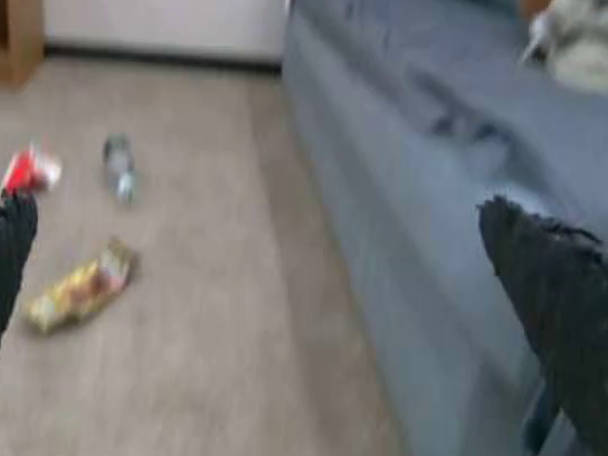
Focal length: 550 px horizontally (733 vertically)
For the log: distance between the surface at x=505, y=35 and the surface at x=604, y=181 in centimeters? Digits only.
62.5

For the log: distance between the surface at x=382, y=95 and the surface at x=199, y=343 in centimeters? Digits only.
37.2

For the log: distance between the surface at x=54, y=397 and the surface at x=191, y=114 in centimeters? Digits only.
96.2

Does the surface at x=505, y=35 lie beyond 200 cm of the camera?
No

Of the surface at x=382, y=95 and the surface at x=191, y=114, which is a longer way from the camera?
surface at x=191, y=114

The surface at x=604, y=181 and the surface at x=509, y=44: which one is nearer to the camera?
surface at x=604, y=181

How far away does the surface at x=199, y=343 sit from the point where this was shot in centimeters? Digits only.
79.5

